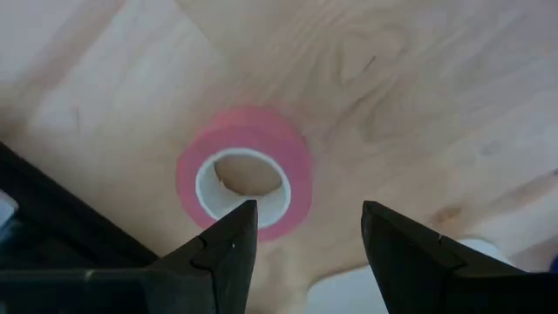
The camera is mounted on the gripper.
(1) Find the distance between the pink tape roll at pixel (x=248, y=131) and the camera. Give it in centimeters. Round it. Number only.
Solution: 12
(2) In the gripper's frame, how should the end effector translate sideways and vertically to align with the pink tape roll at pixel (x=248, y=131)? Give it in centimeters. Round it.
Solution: left by 2 and up by 3
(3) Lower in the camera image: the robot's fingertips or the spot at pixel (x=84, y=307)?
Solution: the spot at pixel (x=84, y=307)
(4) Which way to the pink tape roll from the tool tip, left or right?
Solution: left
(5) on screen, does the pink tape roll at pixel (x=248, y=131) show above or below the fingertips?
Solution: above
